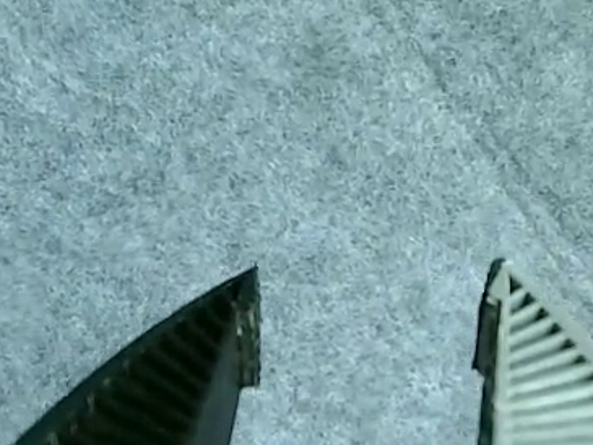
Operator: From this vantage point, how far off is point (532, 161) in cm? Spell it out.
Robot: twenty centimetres
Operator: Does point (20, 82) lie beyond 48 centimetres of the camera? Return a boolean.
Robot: false
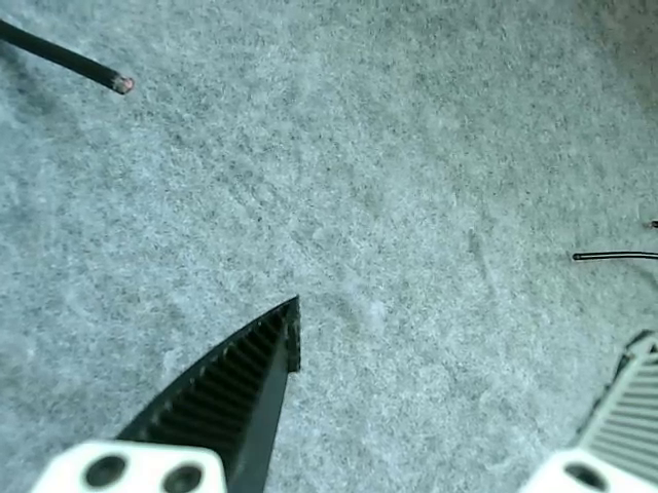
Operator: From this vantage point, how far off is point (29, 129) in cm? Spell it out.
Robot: fourteen centimetres
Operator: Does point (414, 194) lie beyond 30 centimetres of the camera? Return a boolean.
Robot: false
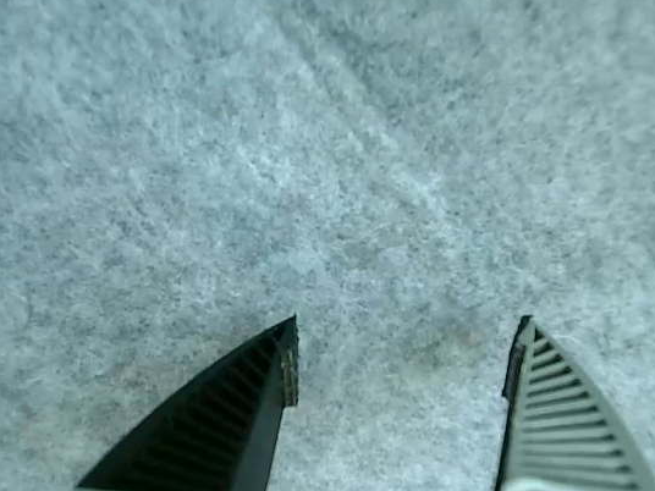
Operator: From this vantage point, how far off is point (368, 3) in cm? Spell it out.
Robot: ten centimetres
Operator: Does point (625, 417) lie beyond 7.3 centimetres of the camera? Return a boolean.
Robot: true
